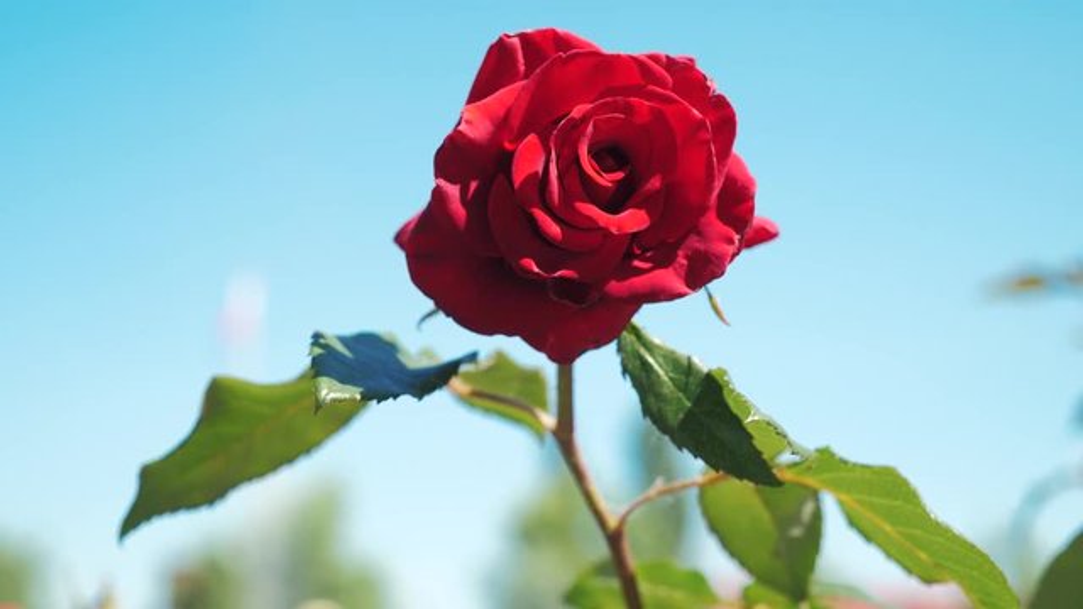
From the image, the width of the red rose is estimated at 82 mm.
